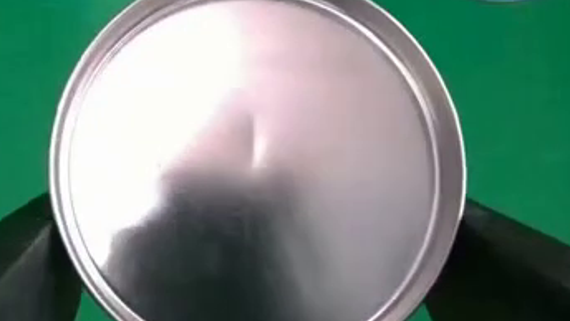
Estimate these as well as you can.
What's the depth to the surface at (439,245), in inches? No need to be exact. approximately 4 in
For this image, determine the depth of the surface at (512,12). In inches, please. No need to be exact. approximately 8 in
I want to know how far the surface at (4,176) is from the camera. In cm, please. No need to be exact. approximately 17 cm
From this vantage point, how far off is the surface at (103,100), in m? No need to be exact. approximately 0.09 m
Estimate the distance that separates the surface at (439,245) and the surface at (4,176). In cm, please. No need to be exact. approximately 15 cm
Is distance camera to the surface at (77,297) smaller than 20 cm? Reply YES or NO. YES
